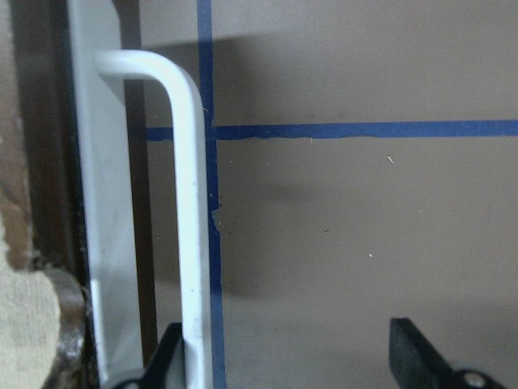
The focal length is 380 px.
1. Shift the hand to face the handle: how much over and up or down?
left 0.058m, up 0.105m
